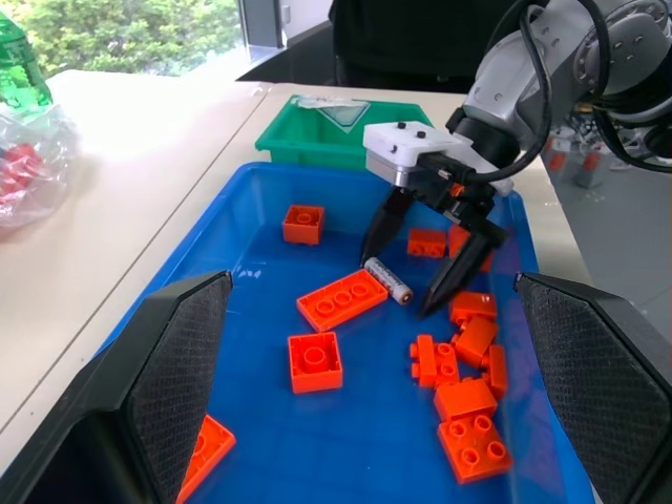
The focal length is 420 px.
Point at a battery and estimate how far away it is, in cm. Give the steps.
Location: (400, 291)
Edges: (368, 259), (410, 302)
Span in the image = sqrt((410 - 368)^2 + (302 - 259)^2) = 60 px
Real span: about 4.7 cm
Depth = focal length * real span / span in the image = 420 * 4.7 / 60 = 32.9 cm
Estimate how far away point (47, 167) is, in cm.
42.8
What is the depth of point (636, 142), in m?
0.307
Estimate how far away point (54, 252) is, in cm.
37.3
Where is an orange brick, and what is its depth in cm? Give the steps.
Location: (467, 398)
Edges: (435, 402), (492, 395)
Span in the image = sqrt((492 - 435)^2 + (402 - 395)^2) = 57 px
Real span: about 3.3 cm
Depth = focal length * real span / span in the image = 420 * 3.3 / 57 = 24.3 cm
